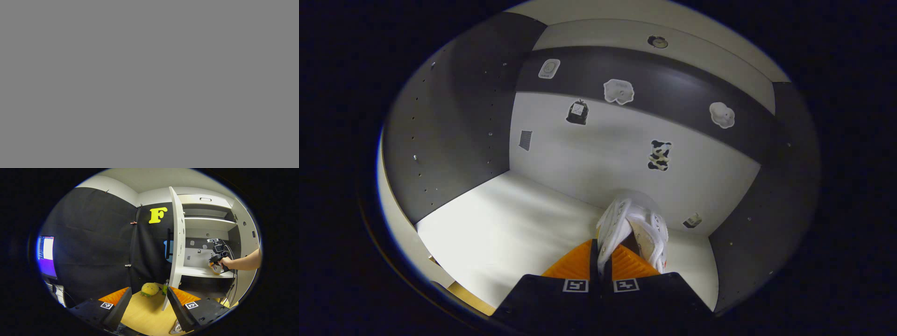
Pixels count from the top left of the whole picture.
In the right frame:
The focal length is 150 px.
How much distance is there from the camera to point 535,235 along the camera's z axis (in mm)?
180

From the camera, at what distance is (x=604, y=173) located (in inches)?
9.76

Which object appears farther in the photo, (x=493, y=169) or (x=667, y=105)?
(x=493, y=169)

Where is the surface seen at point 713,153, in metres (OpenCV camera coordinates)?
(0.182, -0.033, 0.181)

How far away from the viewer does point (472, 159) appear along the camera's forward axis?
197mm

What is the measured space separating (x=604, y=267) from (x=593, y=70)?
278 millimetres

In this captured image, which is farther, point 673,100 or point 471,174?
point 471,174

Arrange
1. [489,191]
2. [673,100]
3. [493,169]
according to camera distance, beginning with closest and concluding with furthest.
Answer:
[673,100] → [489,191] → [493,169]

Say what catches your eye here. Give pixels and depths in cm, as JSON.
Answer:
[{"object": "white shoe", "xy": [633, 223], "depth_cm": 12.8}]

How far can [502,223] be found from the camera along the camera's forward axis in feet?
0.579

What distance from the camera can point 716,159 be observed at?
0.597 ft

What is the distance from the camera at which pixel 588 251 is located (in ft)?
0.376

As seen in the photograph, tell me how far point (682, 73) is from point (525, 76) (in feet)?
0.918

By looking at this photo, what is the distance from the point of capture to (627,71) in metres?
0.172

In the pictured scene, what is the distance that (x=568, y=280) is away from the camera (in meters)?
0.067

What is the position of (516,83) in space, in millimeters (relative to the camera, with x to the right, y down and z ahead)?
(-165, -201, 215)

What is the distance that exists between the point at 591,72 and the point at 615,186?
8.67 inches

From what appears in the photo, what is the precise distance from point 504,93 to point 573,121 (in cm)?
15.9
